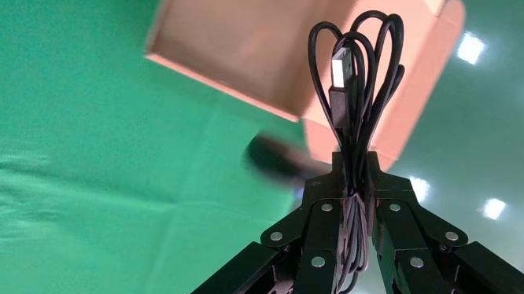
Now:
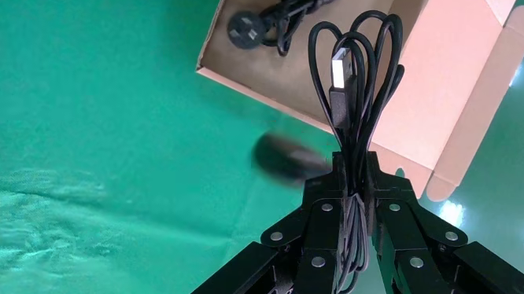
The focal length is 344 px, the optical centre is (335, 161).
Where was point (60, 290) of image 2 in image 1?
[7, 252]
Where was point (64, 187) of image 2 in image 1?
[6, 156]
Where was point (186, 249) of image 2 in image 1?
[133, 215]
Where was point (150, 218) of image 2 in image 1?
[96, 185]
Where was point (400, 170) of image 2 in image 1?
hidden
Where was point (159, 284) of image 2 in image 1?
[107, 247]
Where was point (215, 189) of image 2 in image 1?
[159, 159]
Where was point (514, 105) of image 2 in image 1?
[450, 87]
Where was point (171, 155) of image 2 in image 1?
[114, 127]
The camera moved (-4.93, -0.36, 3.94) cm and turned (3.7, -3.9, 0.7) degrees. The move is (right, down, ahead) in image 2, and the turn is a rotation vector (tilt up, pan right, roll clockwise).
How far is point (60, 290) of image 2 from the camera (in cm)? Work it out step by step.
Same point in image 1: (7, 252)
Lens distortion: small
Corrected for the turn = (7, 252) rotated by (-3.7, 3.9, -0.7) degrees = (45, 274)
Disparity in y = 274 - 290 = -16 px
Pixels from centre = 274 - 161 = 113 px
Depth = (focal length · move down - pixels from centre · move ahead) / disparity = (344 · (-0.36) - 113 · 3.94) / (-16) = (-123.84 - 445.22) / (-16) = -569.06 / (-16) = 35.6 cm
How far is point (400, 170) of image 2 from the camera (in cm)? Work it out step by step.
Same point in image 1: hidden, so can't triangulate
Depth by eye ≈ 47.1 cm
